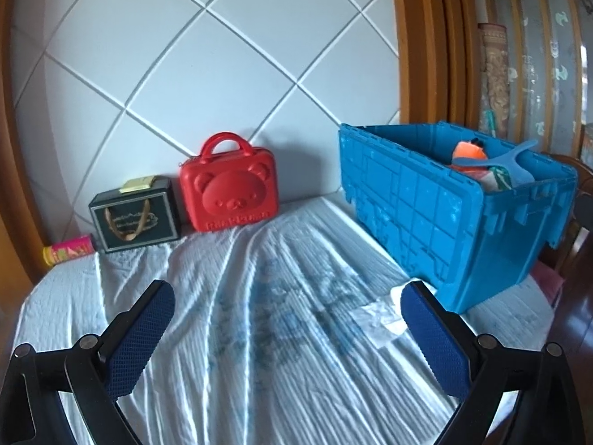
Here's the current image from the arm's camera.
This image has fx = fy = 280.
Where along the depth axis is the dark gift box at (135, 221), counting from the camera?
Approx. 73.9 centimeters.
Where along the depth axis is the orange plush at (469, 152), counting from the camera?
Approx. 61.5 centimeters.
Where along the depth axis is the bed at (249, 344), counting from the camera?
Approx. 45.5 centimeters.
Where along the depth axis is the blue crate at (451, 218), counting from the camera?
Approx. 35.4 centimeters.
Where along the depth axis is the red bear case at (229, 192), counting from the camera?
Approx. 77.3 centimeters.
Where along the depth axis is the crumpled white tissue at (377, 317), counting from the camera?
Approx. 48.7 centimeters.
